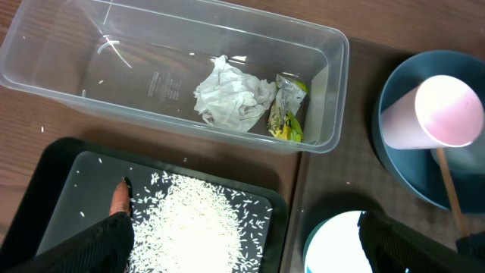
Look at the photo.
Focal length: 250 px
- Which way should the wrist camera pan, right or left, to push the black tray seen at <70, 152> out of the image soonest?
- Right
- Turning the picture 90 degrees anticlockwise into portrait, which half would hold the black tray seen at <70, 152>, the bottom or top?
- Bottom
